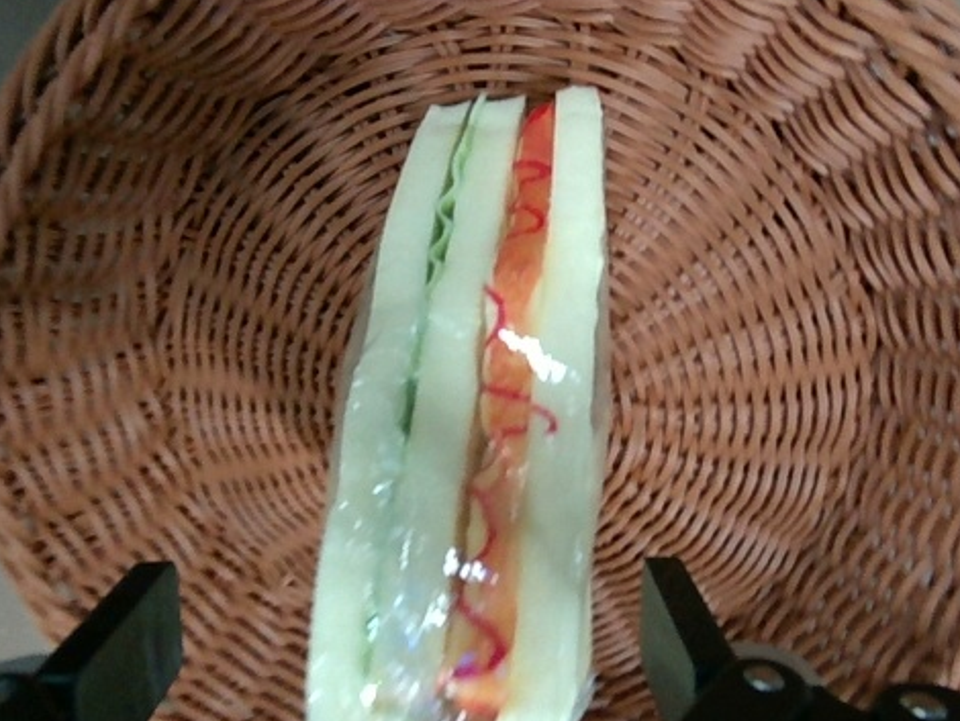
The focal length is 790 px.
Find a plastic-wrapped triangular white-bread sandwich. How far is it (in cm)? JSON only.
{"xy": [454, 591], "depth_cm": 14.3}
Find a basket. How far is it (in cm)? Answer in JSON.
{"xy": [858, 309], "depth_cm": 22.5}
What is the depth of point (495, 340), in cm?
16.5
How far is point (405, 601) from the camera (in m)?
0.144
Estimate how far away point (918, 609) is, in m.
0.216
